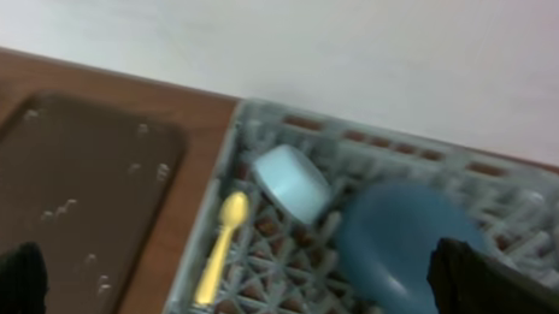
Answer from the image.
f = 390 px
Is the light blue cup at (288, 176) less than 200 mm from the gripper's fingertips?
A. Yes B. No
B. No
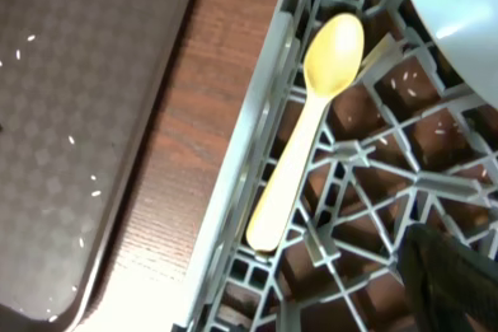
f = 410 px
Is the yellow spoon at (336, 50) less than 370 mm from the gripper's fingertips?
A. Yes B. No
A. Yes
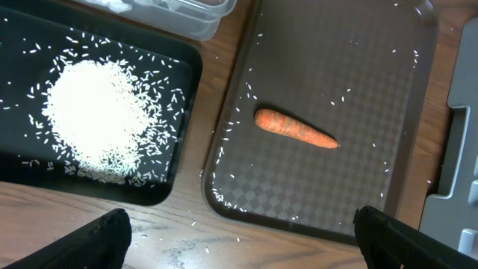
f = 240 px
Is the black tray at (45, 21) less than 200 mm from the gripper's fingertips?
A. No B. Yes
A. No
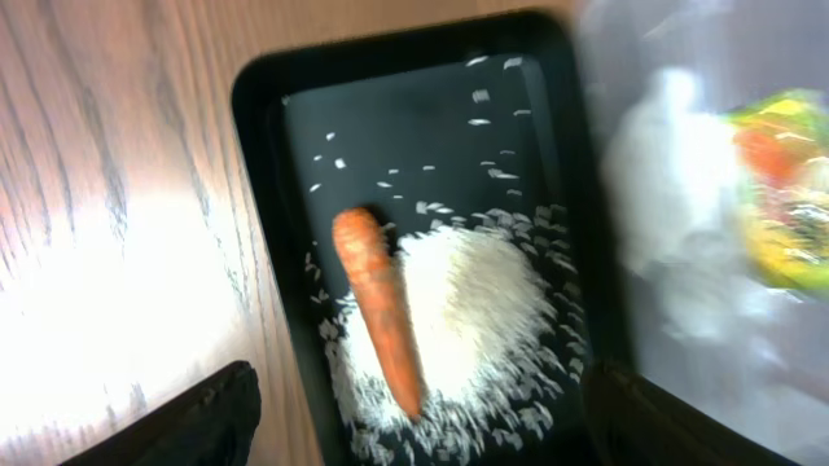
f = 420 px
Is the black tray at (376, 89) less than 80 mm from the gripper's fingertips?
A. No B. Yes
A. No
